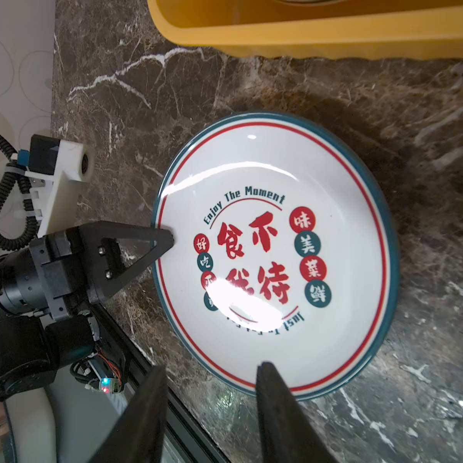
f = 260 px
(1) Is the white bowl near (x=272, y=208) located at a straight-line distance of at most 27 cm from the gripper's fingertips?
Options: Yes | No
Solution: Yes
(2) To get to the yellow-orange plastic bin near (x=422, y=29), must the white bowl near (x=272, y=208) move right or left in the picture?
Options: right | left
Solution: right
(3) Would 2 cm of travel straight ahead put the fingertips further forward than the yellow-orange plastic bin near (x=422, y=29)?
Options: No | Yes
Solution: No
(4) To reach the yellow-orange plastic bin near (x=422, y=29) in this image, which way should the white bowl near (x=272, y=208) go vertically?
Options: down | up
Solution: up
